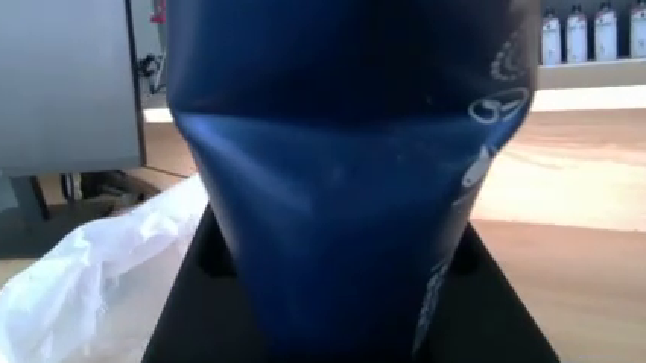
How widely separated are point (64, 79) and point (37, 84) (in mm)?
52

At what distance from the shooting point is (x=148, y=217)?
41.5 centimetres

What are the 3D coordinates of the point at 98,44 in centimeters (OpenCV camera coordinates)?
(-30.1, -18.3, 63.3)

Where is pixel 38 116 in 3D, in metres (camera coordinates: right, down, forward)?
(-0.408, -0.093, 0.680)

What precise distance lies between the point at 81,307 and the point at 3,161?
470mm

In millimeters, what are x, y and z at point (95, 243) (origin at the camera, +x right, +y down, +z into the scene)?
(-179, 49, 382)

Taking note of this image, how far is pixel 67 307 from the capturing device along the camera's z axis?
0.359 metres

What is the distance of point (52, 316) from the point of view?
34.7 cm

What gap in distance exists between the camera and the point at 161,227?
1.339 ft

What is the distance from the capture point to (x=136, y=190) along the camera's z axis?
2.702ft

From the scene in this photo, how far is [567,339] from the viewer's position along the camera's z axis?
44.3cm

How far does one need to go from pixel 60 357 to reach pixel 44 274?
0.222ft

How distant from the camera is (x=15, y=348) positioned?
1.049ft

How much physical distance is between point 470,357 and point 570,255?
19.83 inches

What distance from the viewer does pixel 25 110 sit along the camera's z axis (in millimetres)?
686

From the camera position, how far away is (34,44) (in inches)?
26.20
